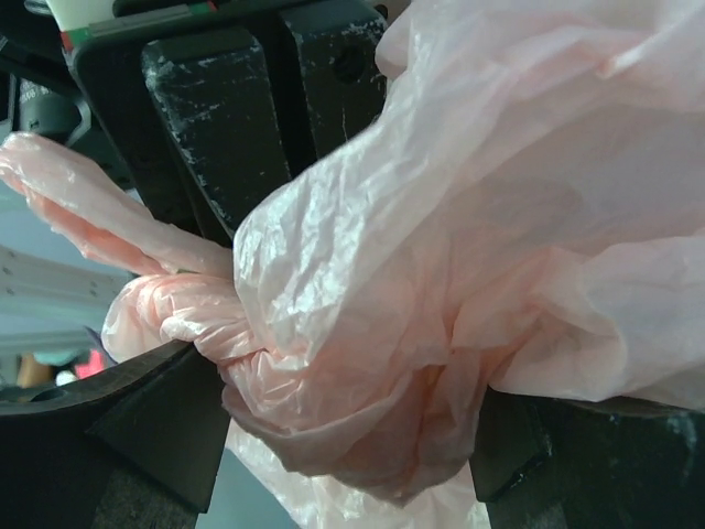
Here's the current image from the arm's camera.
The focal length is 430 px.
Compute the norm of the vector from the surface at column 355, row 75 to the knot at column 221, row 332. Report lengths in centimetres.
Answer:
~6.5 centimetres
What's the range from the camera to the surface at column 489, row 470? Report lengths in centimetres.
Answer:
~10.1 centimetres
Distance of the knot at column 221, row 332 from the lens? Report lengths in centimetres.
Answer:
~10.2 centimetres
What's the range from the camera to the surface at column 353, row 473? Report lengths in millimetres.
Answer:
~93 millimetres
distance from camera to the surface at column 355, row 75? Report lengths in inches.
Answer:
~3.5 inches
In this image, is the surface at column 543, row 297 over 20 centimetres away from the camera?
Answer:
no
